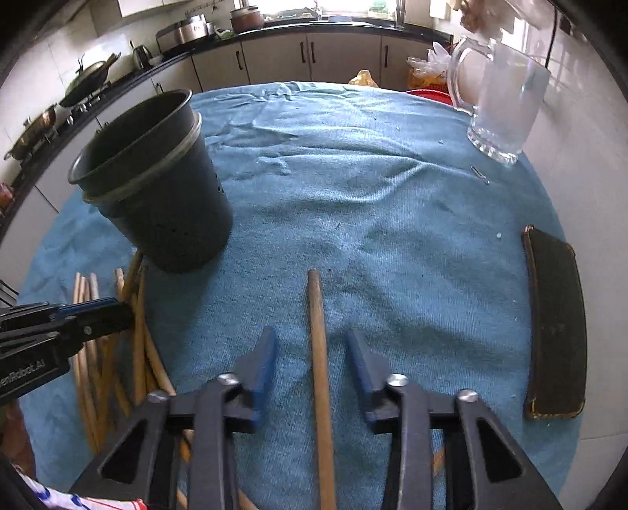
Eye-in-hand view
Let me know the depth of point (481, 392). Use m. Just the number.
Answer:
0.101
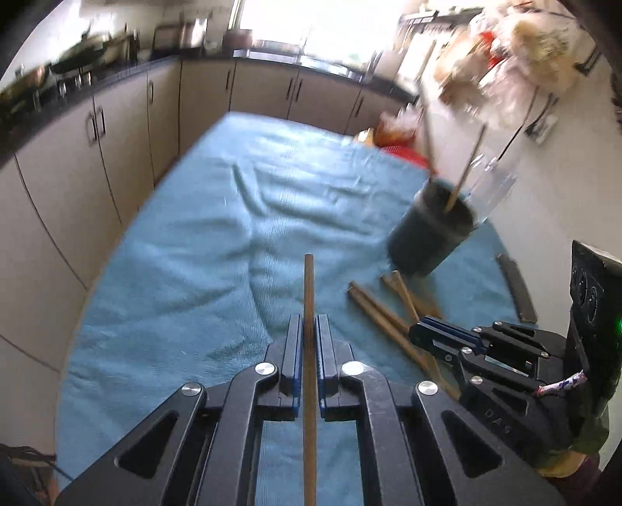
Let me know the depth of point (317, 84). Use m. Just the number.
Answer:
1.085
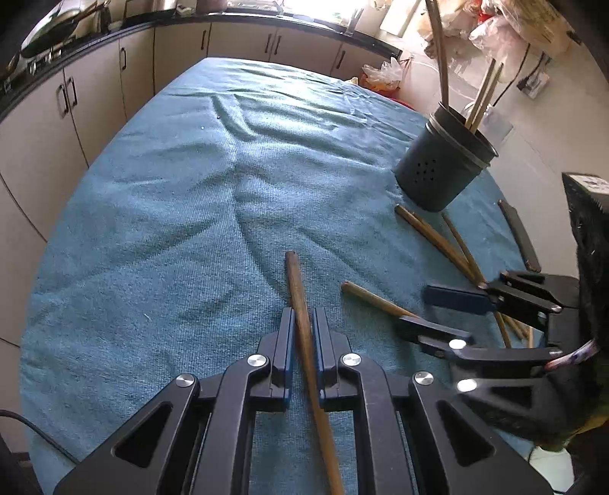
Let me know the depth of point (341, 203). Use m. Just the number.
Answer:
0.188
